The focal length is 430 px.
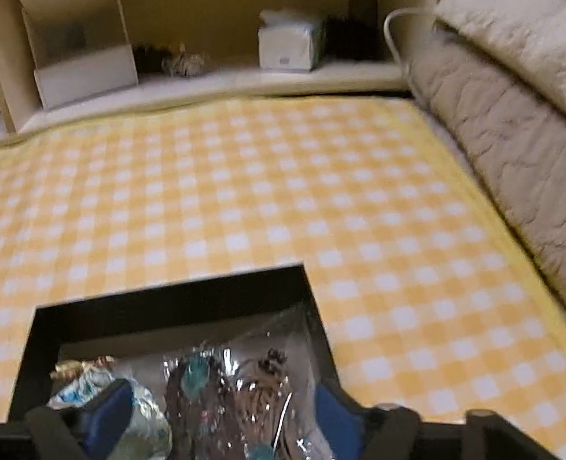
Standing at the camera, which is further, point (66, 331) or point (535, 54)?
point (535, 54)

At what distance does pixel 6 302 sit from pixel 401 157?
0.477 metres

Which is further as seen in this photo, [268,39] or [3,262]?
[268,39]

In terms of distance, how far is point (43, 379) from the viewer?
25.3cm

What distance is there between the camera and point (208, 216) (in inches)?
17.19

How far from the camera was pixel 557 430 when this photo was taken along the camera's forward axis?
0.807ft

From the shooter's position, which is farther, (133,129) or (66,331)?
(133,129)

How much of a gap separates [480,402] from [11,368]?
0.382 meters

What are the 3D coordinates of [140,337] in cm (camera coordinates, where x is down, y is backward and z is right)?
(8.0, -30.4, -10.6)

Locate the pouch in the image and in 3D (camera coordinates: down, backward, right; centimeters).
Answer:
[149, 434], at (12.3, -23.0, -7.9)

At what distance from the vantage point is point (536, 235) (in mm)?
362

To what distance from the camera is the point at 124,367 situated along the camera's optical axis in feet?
0.988

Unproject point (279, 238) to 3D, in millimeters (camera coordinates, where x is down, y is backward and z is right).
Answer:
(8, -409, -3)

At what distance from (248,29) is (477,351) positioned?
737mm

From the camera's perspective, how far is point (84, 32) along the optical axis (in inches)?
30.07

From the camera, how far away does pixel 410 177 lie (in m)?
0.485

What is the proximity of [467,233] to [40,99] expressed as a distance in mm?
721

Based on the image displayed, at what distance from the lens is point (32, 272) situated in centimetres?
38.5
